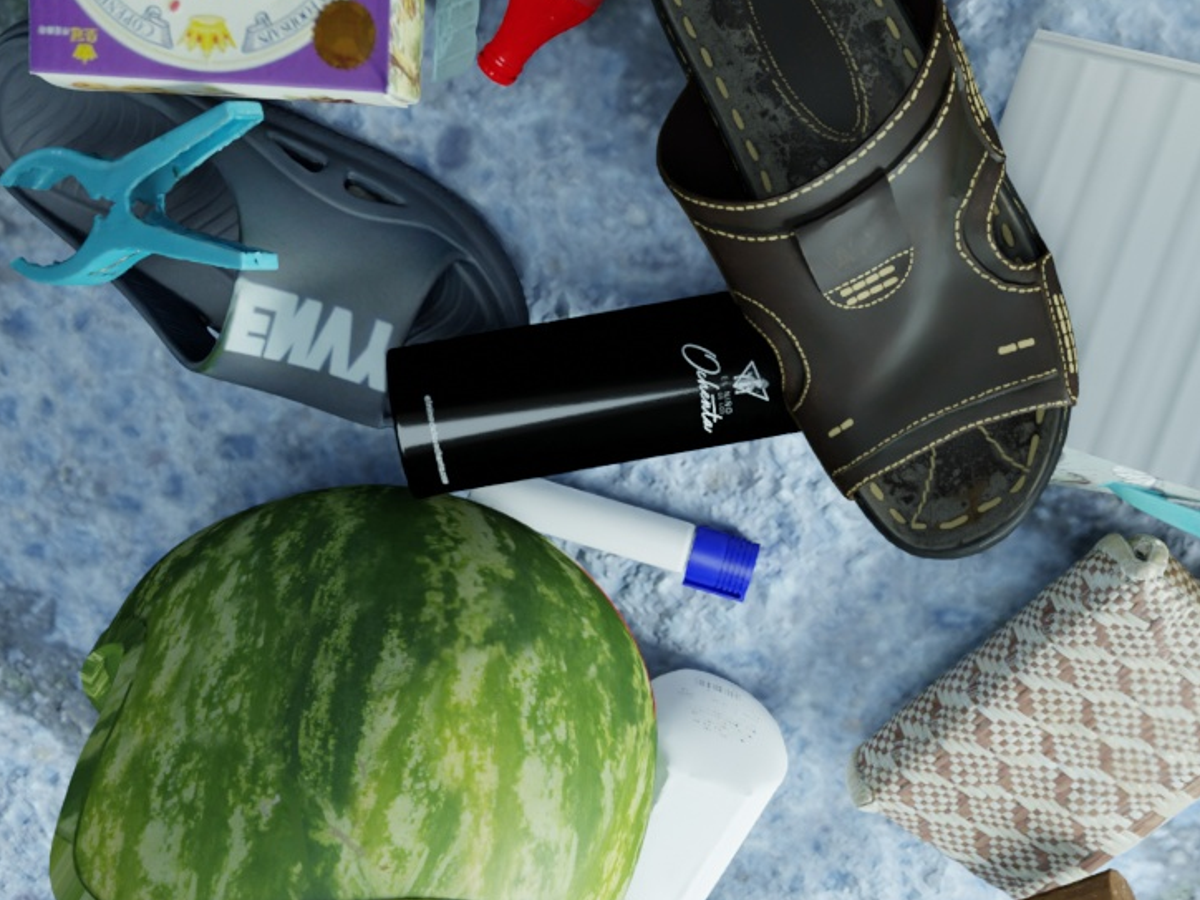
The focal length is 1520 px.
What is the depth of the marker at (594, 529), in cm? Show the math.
Opposite edges: (467, 492), (753, 573)
Actual span across the view ≈ 13.5 cm
Apparent span = √((753 - 467)² + (573 - 492)²) = 297 px
Depth = focal length · actual span / apparent span = 1520 · 13.5 / 297 = 69.1 cm
